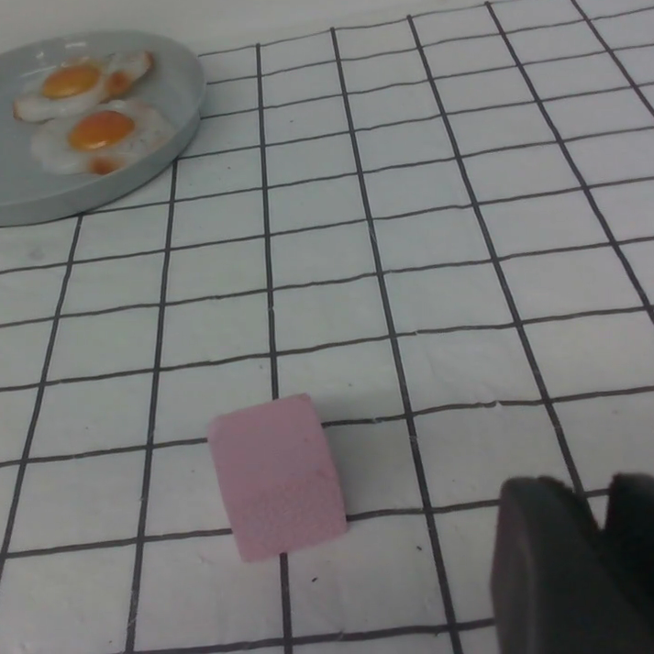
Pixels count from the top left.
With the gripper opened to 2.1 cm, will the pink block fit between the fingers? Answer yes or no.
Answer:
No.
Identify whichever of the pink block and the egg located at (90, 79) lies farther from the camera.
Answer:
The egg is the farther one.
